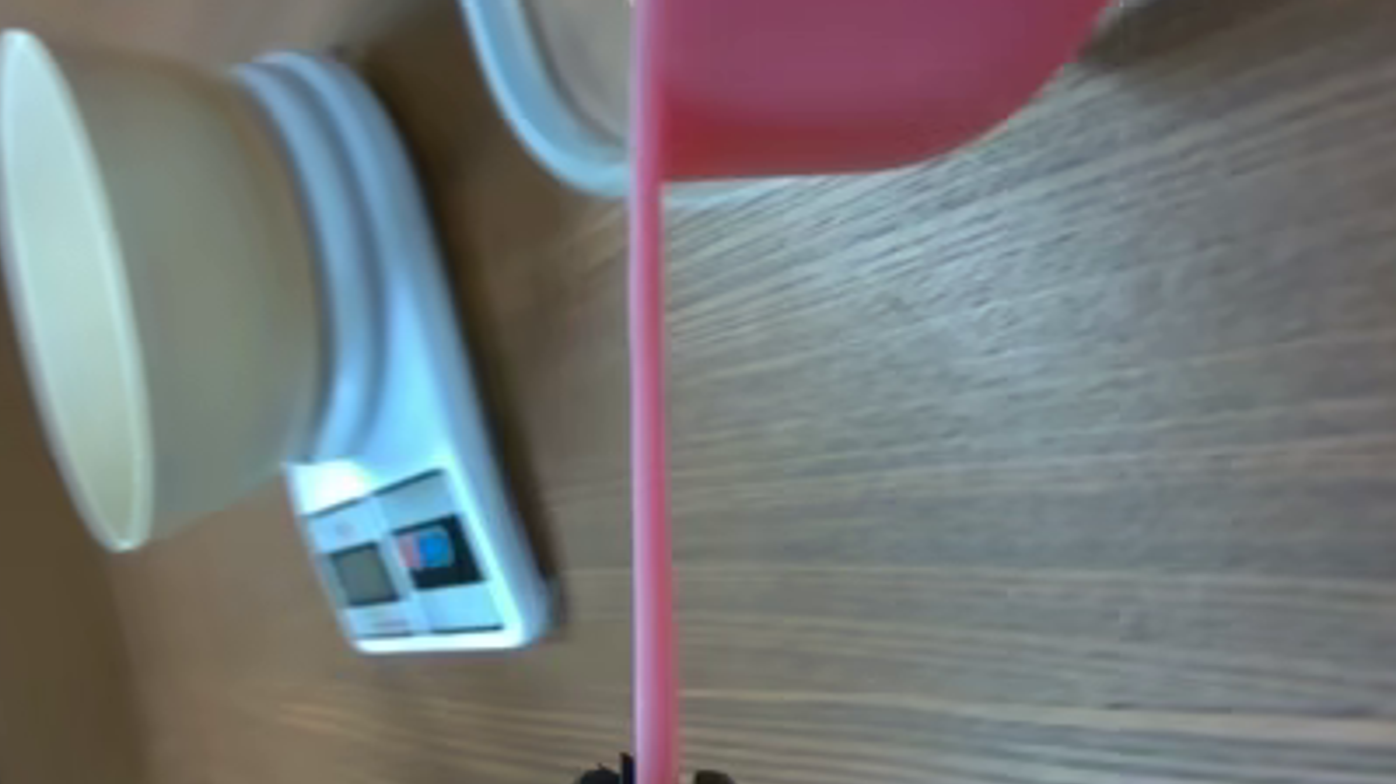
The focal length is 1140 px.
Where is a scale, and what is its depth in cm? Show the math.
Pixel: (404, 502)
Edge pixels: (262, 58), (454, 650)
Size in pixels = sqrt((454 - 262)**2 + (650 - 58)**2) = 622 px
Real size ~ 20.9 cm
Distance from the camera = focal length * real size / size in pixels = 1140 * 20.9 / 622 = 38.3 cm
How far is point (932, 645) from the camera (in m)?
0.24
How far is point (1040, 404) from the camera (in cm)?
20.4
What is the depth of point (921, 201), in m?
0.22
